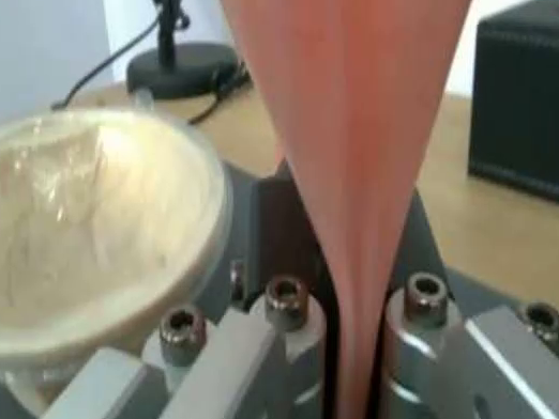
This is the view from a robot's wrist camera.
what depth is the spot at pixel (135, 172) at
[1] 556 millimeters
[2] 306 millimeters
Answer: [2]
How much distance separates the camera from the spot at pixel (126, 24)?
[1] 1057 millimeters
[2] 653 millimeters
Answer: [1]
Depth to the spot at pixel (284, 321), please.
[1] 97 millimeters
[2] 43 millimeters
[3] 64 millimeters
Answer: [1]
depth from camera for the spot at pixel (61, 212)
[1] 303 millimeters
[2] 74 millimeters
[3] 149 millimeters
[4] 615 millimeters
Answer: [1]
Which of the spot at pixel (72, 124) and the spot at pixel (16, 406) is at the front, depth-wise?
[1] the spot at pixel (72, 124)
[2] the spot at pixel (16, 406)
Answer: [2]
